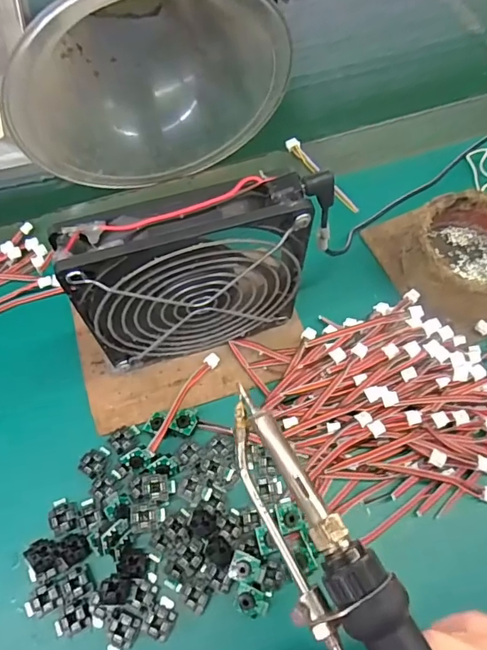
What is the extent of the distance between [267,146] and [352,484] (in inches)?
10.75

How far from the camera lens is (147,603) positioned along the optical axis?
0.826 ft

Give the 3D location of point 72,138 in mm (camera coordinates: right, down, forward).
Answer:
(-114, -124, 323)

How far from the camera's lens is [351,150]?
0.410 metres

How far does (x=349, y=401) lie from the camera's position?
28.6 centimetres

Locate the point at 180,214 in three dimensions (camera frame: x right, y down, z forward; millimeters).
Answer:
(-28, -49, 215)

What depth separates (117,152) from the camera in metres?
0.351

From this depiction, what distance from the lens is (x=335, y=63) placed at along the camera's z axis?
1.493ft

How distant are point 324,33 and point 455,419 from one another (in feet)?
1.313

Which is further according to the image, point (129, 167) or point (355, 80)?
point (355, 80)

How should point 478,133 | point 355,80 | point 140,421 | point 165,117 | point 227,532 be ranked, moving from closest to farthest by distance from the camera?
point 227,532 → point 140,421 → point 165,117 → point 478,133 → point 355,80

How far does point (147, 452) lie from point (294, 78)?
360mm

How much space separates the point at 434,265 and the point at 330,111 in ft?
0.665

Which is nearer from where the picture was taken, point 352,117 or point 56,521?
point 56,521

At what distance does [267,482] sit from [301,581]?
0.371 ft

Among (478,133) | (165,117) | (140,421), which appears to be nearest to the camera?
(140,421)

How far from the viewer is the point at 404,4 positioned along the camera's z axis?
0.499m

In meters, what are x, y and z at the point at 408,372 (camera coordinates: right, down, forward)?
(0.098, 0.028, 0.287)

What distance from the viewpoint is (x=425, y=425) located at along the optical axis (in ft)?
0.917

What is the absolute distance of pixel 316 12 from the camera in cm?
50.2

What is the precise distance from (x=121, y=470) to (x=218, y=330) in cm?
10.0

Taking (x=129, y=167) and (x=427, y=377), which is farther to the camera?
(x=129, y=167)

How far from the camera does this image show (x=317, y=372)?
29.4 cm
